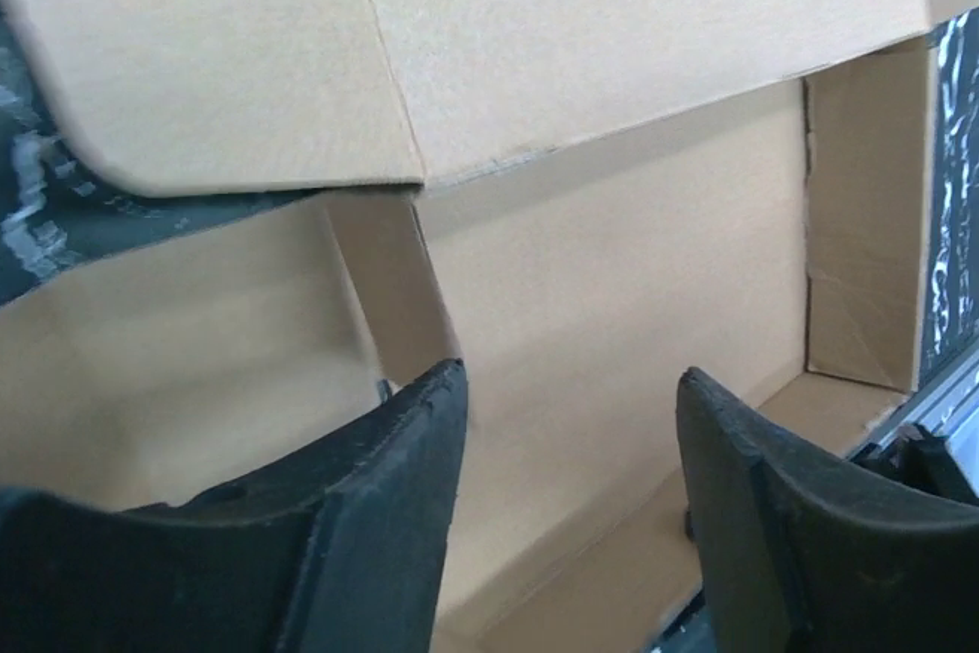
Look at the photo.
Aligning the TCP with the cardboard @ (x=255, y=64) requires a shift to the left.
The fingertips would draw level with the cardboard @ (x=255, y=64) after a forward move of 2cm.
